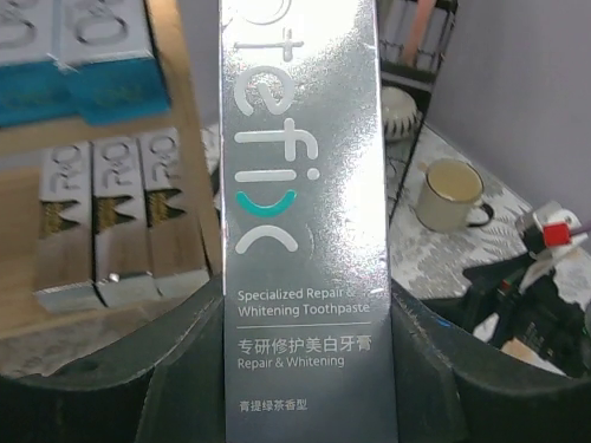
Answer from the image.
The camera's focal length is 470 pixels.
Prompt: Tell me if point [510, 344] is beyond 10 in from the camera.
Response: Yes

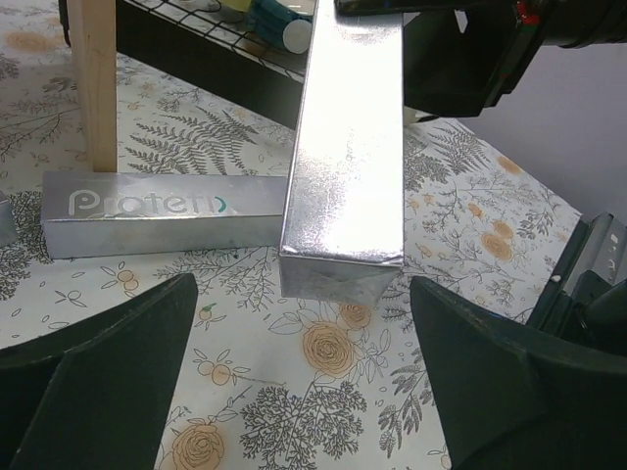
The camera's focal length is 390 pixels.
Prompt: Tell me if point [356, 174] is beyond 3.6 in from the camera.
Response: Yes

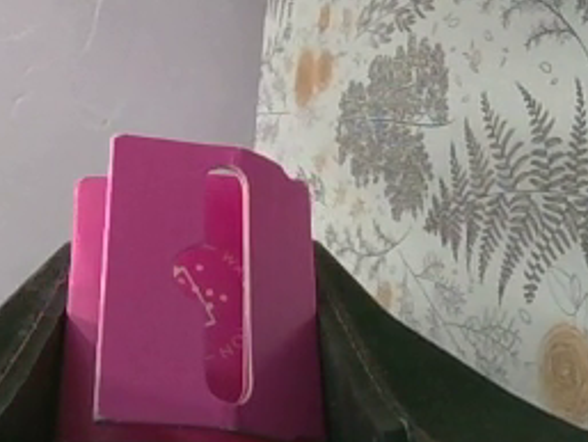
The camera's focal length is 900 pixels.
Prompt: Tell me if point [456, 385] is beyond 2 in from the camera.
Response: Yes

